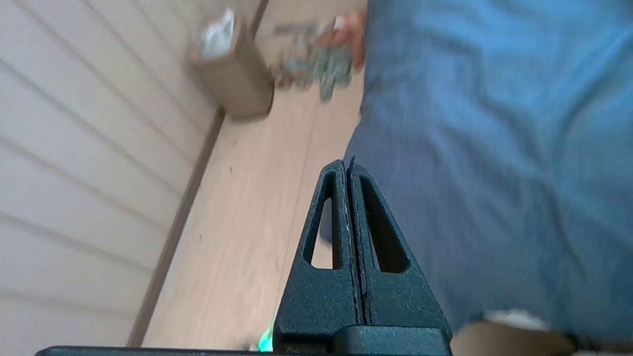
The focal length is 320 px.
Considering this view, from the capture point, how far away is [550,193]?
270 mm

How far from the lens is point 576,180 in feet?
0.87

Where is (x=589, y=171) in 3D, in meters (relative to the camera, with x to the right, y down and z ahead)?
(0.228, -0.011, 0.263)

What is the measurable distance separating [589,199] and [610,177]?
2.3 centimetres

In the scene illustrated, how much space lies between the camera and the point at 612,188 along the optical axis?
25.9 cm

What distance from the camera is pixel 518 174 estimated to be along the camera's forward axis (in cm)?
27.6

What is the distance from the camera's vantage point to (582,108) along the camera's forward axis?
0.28m

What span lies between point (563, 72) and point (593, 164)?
0.09m

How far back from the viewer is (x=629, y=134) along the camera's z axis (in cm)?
26.4

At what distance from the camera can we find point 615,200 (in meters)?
0.26

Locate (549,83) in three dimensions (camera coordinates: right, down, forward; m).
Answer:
(0.217, -0.095, 0.293)

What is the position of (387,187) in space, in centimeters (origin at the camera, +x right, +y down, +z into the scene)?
(6.9, 0.2, 31.1)

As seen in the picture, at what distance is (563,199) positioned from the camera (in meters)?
0.27

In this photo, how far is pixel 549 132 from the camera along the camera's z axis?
0.916ft
